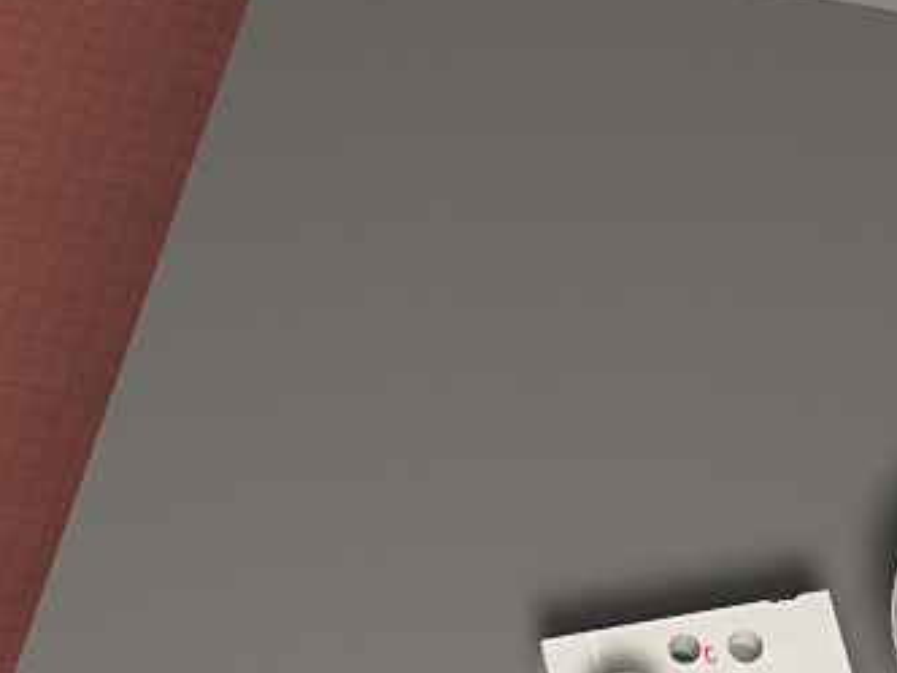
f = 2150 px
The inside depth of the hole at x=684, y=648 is 0.8in.
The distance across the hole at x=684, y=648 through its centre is 0.5in.
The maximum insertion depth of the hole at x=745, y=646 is 0.6in.
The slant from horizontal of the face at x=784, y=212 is 0°.
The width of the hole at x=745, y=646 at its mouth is 0.5in.
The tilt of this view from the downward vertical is 28°.
